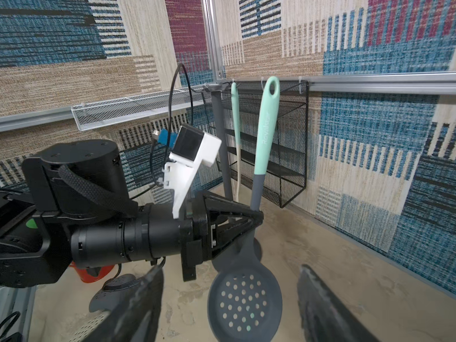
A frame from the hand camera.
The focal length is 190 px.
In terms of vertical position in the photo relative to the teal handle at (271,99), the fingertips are further down.
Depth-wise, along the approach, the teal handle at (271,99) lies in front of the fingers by 6.2 in.
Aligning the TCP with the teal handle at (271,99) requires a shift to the right.
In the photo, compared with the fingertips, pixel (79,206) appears higher.
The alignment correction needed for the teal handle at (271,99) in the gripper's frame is 1.7 in to the right and 2.3 in up.
